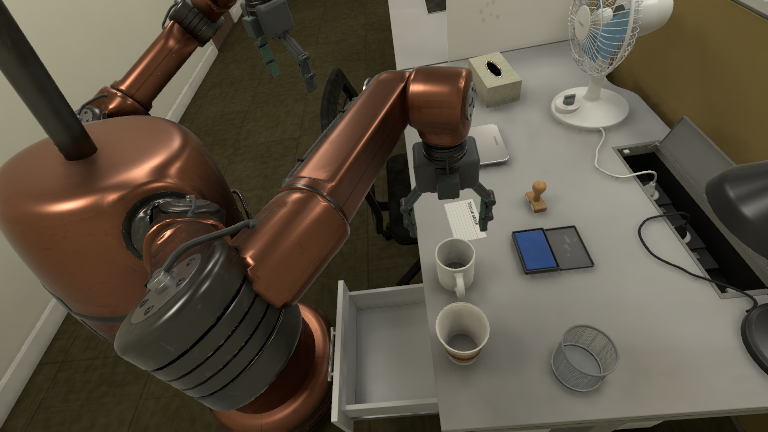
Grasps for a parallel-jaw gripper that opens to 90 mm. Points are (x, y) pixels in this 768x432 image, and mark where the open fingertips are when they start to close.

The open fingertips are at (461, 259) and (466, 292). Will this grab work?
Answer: No

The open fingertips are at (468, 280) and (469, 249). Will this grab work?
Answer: No

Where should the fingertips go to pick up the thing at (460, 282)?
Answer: [[436, 276], [477, 272]]

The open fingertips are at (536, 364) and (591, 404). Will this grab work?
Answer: No

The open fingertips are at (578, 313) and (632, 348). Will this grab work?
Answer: No

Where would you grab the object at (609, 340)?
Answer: [[559, 336], [612, 376]]

